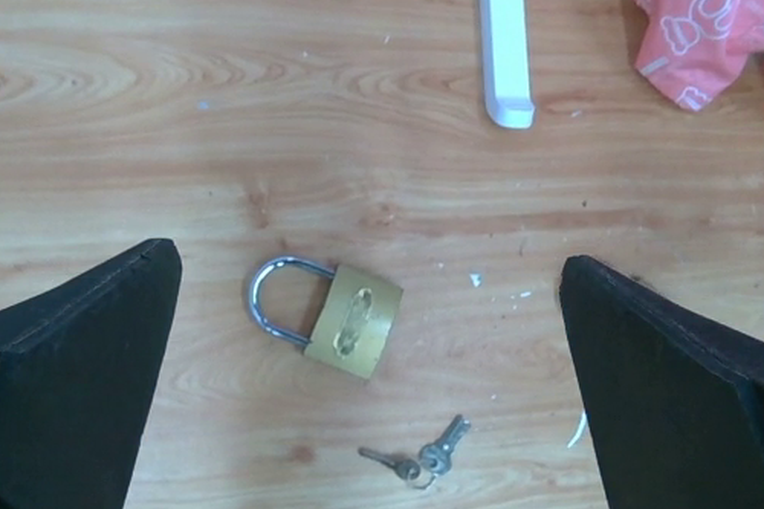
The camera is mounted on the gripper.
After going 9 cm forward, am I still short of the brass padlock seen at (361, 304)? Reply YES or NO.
YES

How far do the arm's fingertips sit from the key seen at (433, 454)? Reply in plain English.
Looks like 35.8 cm.

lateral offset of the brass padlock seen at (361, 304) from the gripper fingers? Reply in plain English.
From here, 0.9 cm to the left.

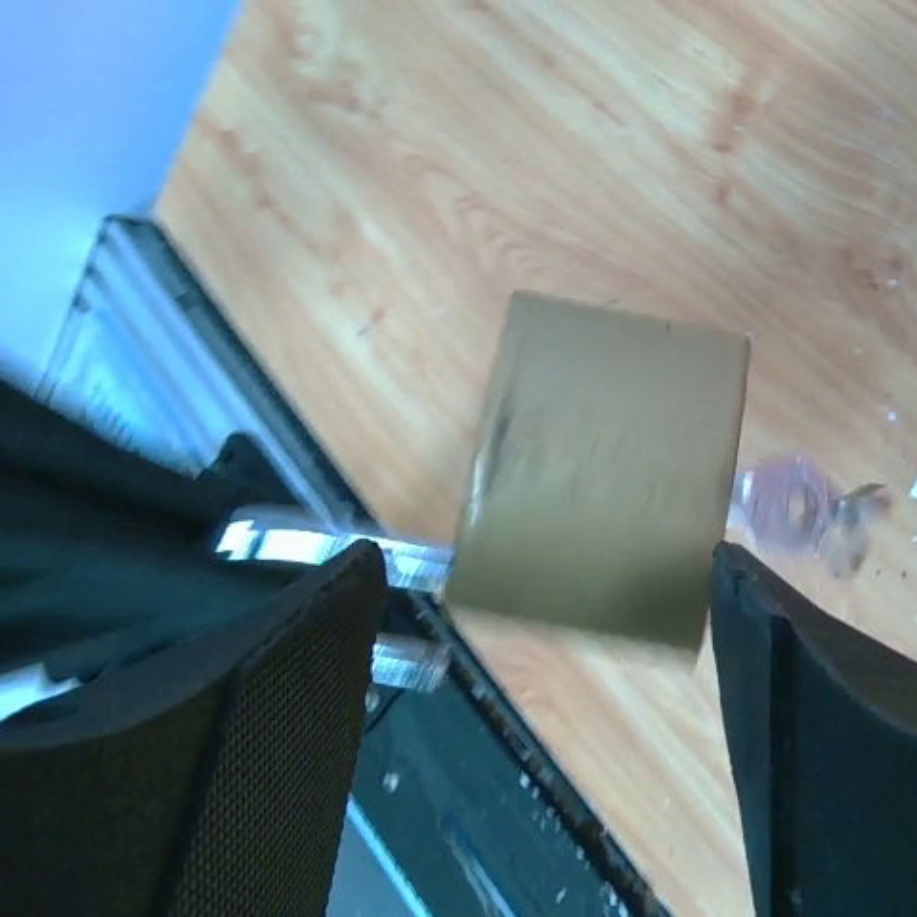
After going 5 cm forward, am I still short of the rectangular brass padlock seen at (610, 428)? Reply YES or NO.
NO

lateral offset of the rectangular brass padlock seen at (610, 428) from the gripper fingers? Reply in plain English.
From here, 1.1 cm to the right.

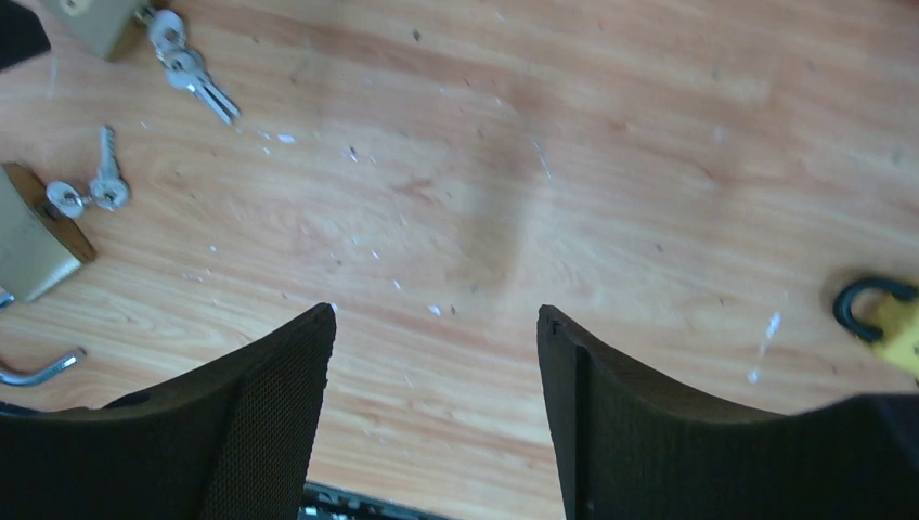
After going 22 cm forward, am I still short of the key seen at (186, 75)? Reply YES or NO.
NO

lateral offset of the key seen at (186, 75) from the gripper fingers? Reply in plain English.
From here, 13.7 cm to the left.

